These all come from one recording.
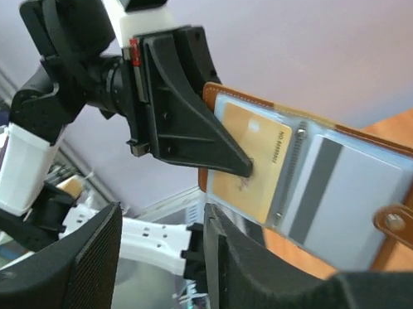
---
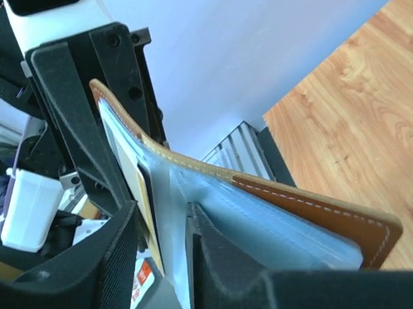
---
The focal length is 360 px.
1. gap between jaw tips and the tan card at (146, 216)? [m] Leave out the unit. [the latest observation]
0.02
